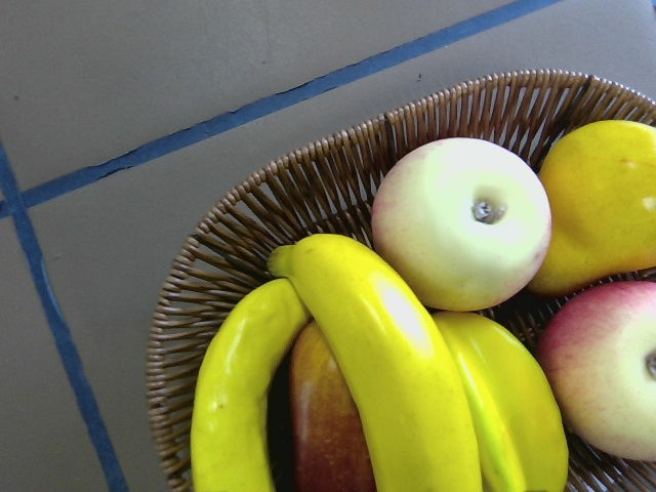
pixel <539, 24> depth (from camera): 286 millimetres
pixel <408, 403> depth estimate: 173 millimetres
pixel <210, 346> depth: 222 millimetres
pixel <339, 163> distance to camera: 237 millimetres
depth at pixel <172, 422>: 223 millimetres
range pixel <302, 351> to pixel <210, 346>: 43 millimetres
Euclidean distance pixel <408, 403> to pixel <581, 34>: 251 millimetres
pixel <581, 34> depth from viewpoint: 287 millimetres
